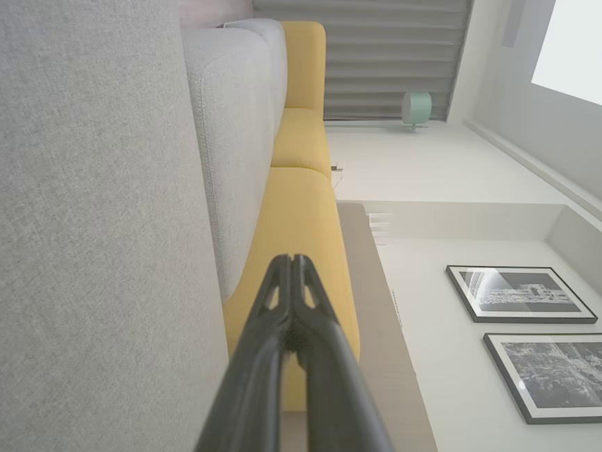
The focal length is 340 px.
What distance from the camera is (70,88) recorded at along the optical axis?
0.578ft

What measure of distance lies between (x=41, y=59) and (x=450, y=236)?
2.38 meters

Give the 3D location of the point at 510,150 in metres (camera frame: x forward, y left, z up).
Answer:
(2.933, -1.793, 0.648)

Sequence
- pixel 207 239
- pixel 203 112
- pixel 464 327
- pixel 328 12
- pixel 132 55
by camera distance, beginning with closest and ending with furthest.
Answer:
pixel 132 55, pixel 207 239, pixel 203 112, pixel 464 327, pixel 328 12

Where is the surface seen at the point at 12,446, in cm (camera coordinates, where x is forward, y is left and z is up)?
(14.2, 13.4, -10.3)

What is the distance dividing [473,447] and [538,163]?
7.609 ft

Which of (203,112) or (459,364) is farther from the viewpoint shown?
(459,364)

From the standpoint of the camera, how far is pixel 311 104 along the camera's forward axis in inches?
110.02

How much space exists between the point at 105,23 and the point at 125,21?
1.13 inches

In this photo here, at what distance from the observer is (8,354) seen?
140mm

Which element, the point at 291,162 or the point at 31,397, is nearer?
the point at 31,397

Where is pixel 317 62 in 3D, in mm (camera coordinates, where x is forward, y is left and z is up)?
(2715, -127, 1302)

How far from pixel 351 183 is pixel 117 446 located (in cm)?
221.5

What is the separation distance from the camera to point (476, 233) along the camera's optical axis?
2242 mm

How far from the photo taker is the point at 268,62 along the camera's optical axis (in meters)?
1.33

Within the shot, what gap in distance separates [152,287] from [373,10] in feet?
12.39

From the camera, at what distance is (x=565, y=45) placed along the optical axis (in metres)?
2.43

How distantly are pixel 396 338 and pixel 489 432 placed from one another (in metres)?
0.48

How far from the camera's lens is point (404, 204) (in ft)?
7.00

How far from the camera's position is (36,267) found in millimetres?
154

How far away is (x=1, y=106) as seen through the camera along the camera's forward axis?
0.14m

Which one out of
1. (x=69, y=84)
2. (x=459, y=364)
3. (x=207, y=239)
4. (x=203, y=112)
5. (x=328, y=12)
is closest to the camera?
(x=69, y=84)

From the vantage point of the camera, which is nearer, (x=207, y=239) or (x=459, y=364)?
(x=207, y=239)
